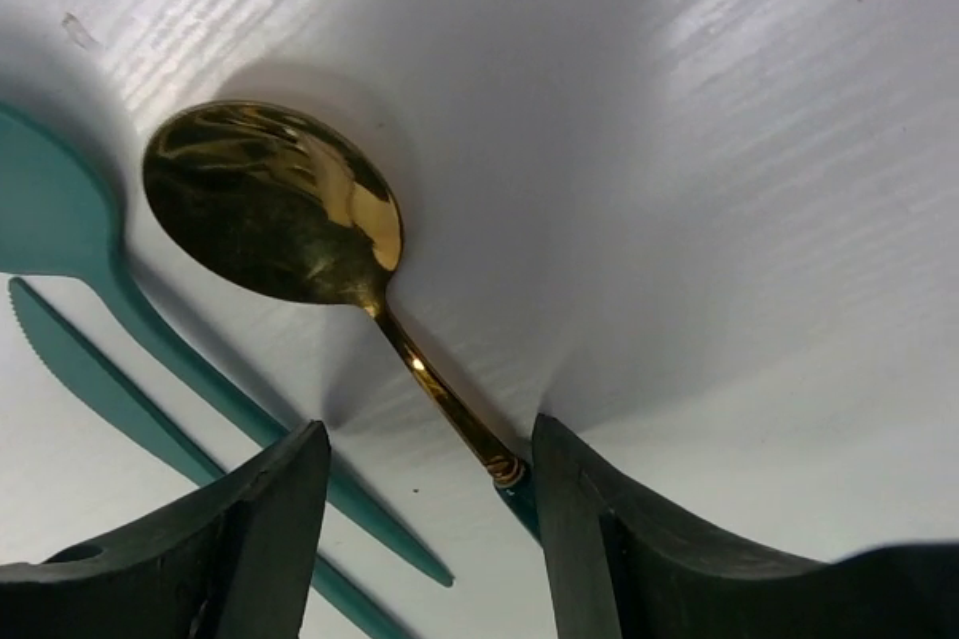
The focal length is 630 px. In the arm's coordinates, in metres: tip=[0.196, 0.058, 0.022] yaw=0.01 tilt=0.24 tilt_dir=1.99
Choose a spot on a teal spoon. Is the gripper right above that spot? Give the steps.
Teal spoon: pixel (18, 204)
Spot straight below the gripper: (431, 426)
Offset right in the picture ≈ -0.070 m
Offset up in the picture ≈ 0.060 m
Picture right, in the arm's axes = (cos(yaw), sin(yaw)) = (cos(0.01), sin(0.01)) = (1.000, 0.010)
Picture up, in the arm's axes = (-sin(yaw), cos(yaw)) = (-0.010, 1.000)
Move = offset right × picture right + offset up × picture up = -0.070 × (1.000, 0.010) + 0.060 × (-0.010, 1.000) = (-0.071, 0.059) m
Goal = tip + move = (0.196, 0.058) + (-0.071, 0.059) = (0.125, 0.117) m
Length of the move = √((-0.071)² + 0.059²) = 0.092 m
Lined up (within 0.02 m)? 0.092 ≥ 0.02, so no
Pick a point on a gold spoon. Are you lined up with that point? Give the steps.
Gold spoon: pixel (282, 204)
Spot straight below the gripper: (431, 426)
Offset right in the picture ≈ -0.023 m
Offset up in the picture ≈ 0.058 m
Picture right, in the arm's axes = (cos(yaw), sin(yaw)) = (cos(0.01), sin(0.01)) = (1.000, 0.010)
Picture up, in the arm's axes = (-sin(yaw), cos(yaw)) = (-0.010, 1.000)
Move = offset right × picture right + offset up × picture up = -0.023 × (1.000, 0.010) + 0.058 × (-0.010, 1.000) = (-0.024, 0.058) m
Goal = tip + move = (0.196, 0.058) + (-0.024, 0.058) = (0.172, 0.116) m
Length of the move = √((-0.024)² + 0.058²) = 0.063 m
Lined up (within 0.02 m)? 0.063 ≥ 0.02, so no
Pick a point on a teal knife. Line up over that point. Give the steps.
Teal knife: pixel (147, 411)
Spot straight below the gripper: (431, 426)
Offset right in the picture ≈ -0.069 m
Offset up in the picture ≈ 0.002 m
Picture right, in the arm's axes = (cos(yaw), sin(yaw)) = (cos(0.01), sin(0.01)) = (1.000, 0.010)
Picture up, in the arm's axes = (-sin(yaw), cos(yaw)) = (-0.010, 1.000)
Move = offset right × picture right + offset up × picture up = -0.069 × (1.000, 0.010) + 0.002 × (-0.010, 1.000) = (-0.069, 0.001) m
Goal = tip + move = (0.196, 0.058) + (-0.069, 0.001) = (0.127, 0.059) m
Length of the move = √((-0.069)² + 0.001²) = 0.069 m
Lined up already (within 0.02 m)? 0.069 ≥ 0.02, so no
